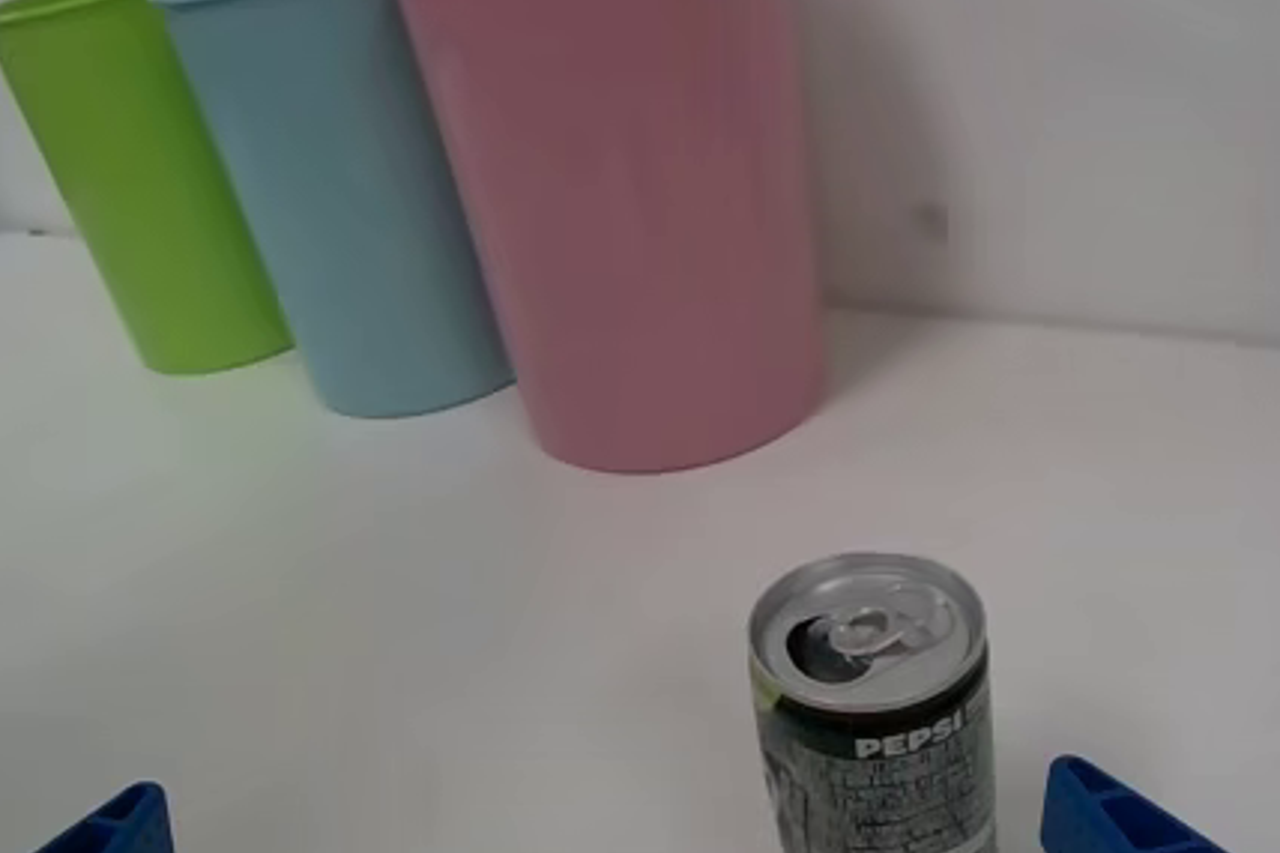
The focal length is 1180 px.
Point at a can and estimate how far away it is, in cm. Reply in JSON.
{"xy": [874, 776], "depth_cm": 24.8}
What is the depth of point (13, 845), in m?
0.403
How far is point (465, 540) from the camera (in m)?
0.507
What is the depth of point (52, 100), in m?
0.638
